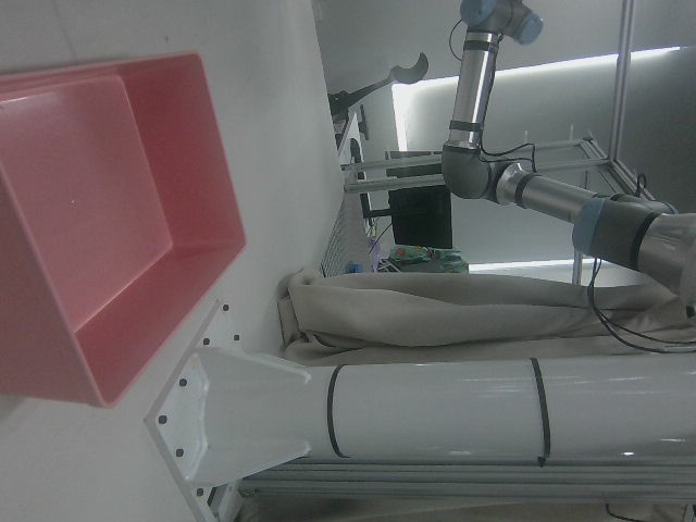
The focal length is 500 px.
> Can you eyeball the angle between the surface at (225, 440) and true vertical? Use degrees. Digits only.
1
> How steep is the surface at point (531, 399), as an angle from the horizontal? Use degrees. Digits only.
88
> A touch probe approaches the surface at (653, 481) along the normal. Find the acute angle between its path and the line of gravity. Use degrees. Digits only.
76
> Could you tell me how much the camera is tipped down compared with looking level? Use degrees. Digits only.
11
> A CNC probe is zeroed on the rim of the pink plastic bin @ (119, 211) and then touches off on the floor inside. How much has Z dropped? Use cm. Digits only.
9.8
